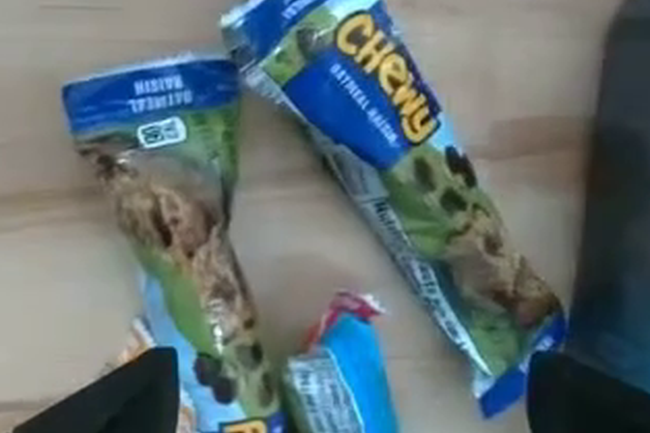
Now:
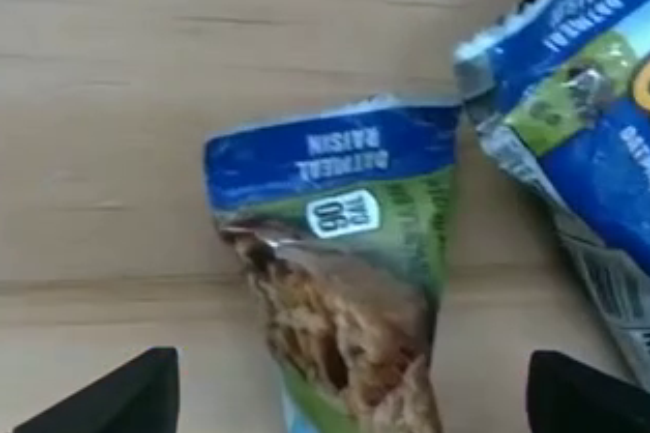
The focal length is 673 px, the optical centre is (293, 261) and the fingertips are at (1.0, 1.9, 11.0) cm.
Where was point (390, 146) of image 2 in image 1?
[191, 87]
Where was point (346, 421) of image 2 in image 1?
[174, 269]
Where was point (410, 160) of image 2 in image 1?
[208, 97]
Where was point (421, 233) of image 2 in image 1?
[216, 143]
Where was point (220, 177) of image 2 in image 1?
[74, 111]
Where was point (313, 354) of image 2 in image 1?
[147, 225]
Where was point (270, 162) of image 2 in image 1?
[109, 100]
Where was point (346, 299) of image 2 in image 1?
[166, 186]
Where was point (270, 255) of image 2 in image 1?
[113, 161]
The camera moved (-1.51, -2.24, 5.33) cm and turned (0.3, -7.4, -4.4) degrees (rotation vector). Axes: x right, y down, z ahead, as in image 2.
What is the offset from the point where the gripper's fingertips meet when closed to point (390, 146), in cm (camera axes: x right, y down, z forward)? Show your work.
In image 1: (191, 87)
Lens distortion: small
Without the rotation = (191, 87) rotated by (-0.3, 7.4, 4.4) degrees = (292, 89)
Parallax in x = 292 - 390 = -98 px
Pixels from centre = 292 - 293 = -1 px
Depth = (focal length · move right - pixels from centre · move ahead) / parallax = (673 · (-1.51) - (-1) · 5.33) / (-98) = (-1016.23 - (-5.33)) / (-98) = -1010.9 / (-98) = 10.3 cm
Right of the camera = (x - centre x) · depth / focal length = (390 - 293) · 10.3 / 673 = 1.5 cm
Down from the camera = (y - centre y) · depth / focal length = (146 - 261) · 10.3 / 673 = -1.8 cm
Offset = (right, down, depth) - fingertips = (1.5, -1.8, 10.3) - (1.0, 1.9, 11.0) = (0.5, -3.7, -0.7) cm
Would closing now pinch that exact spot? no
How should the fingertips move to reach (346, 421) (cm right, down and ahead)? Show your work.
In image 1: (174, 269)
Lens distortion: small
Without the rotation = (174, 269) rotated by (-0.3, 7.4, 4.4) degrees = (262, 267)
Parallax in y = 267 - 421 = -154 px
Pixels from centre = 267 - 261 = 6 px
Depth = (focal length · move down - pixels from centre · move ahead) / parallax = (673 · (-2.24) - 6 · 5.33) / (-154) = (-1507.52 - 31.98) / (-154) = -1539.5 / (-154) = 10.0 cm
Right of the camera = (x - centre x) · depth / focal length = (346 - 293) · 10.0 / 673 = 0.8 cm
Down from the camera = (y - centre y) · depth / focal length = (421 - 261) · 10.0 / 673 = 2.4 cm
Offset = (right, down, depth) - fingertips = (0.8, 2.4, 10.0) - (1.0, 1.9, 11.0) = (-0.2, 0.5, -1.0) cm
Would closing now pinch that exact spot? yes
